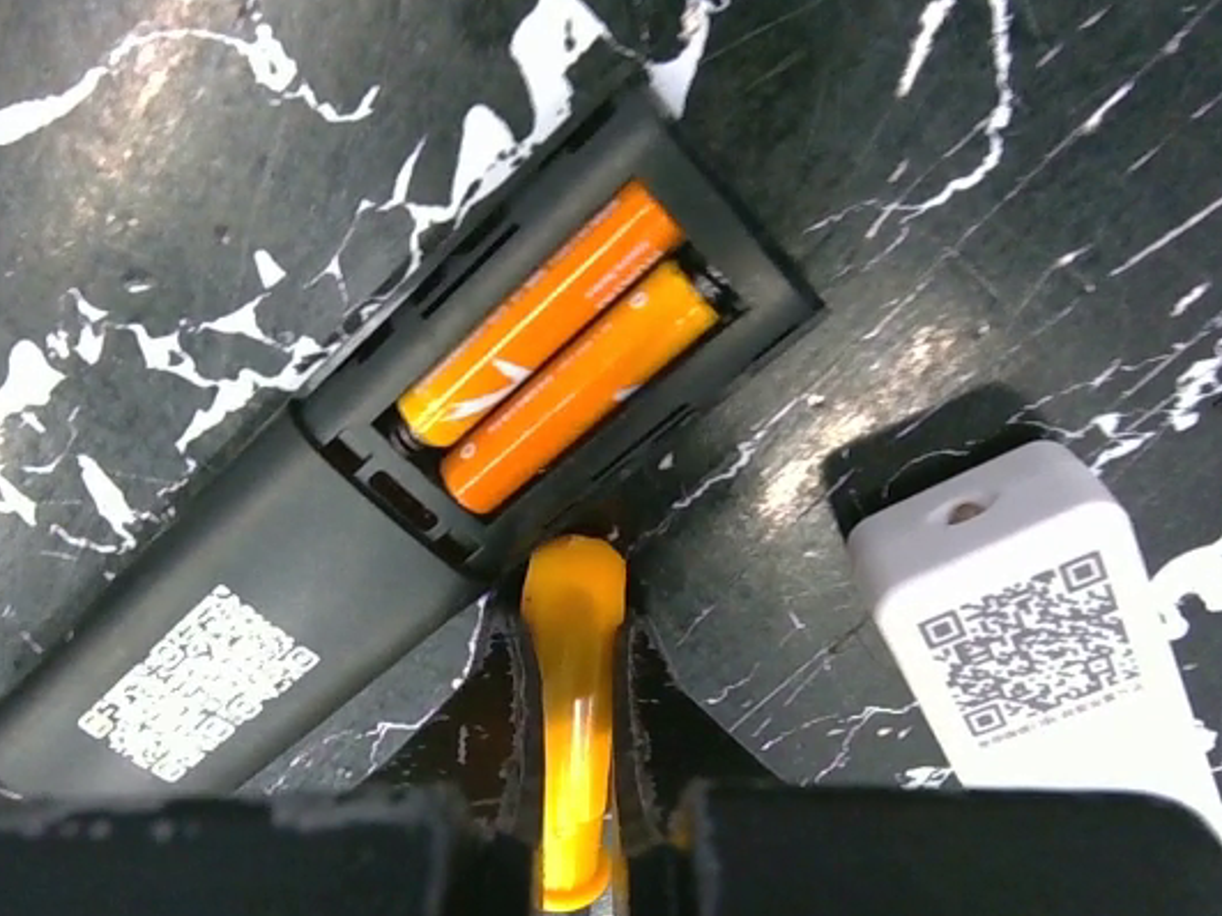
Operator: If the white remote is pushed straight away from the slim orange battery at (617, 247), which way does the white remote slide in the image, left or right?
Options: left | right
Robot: right
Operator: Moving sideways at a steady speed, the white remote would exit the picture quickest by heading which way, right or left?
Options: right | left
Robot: right
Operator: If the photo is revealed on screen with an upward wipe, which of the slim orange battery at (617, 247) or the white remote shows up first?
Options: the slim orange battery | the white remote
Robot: the white remote
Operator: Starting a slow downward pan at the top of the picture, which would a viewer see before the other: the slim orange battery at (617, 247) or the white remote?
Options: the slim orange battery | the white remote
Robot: the slim orange battery
